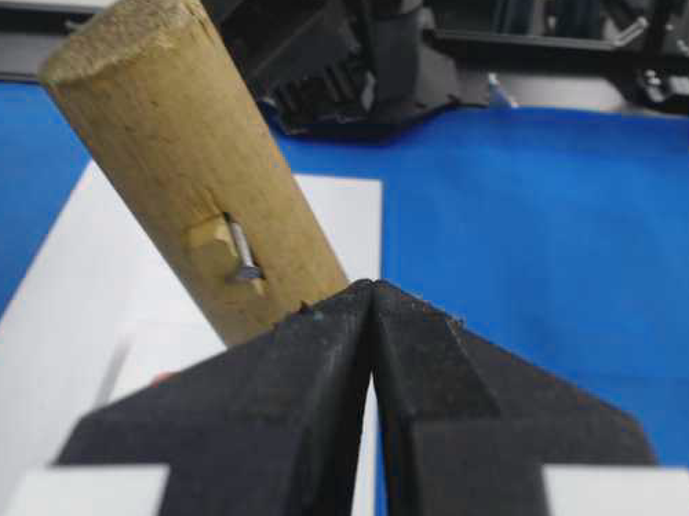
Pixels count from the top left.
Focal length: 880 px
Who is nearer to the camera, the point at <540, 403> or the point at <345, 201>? the point at <540, 403>
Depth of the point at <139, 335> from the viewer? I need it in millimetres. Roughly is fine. approximately 487 mm
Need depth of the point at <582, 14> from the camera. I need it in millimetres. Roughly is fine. approximately 1890 mm
